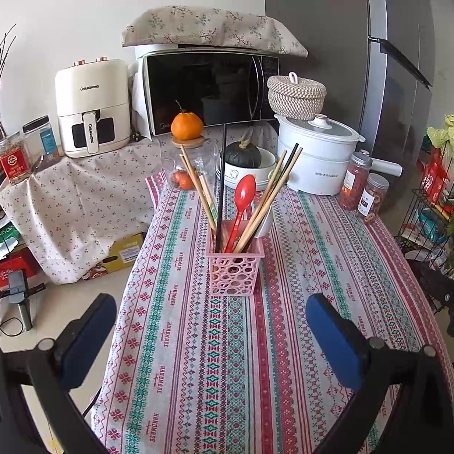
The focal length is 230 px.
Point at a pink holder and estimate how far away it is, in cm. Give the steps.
Position in the image: (233, 273)
Endpoints: (208, 261), (258, 266)
Span in the image = √((258 - 208)² + (266 - 261)²) = 50 px
Physical span ≈ 6.9 cm
Distance from the camera = focal length × physical span / span in the image = 230 × 6.9 / 50 = 31.7 cm
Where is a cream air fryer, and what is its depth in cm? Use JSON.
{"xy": [92, 92], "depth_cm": 46.8}
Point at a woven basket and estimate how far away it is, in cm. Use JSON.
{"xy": [298, 98], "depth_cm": 46.6}
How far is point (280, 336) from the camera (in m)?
0.289
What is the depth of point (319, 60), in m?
0.583
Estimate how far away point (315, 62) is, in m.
0.602
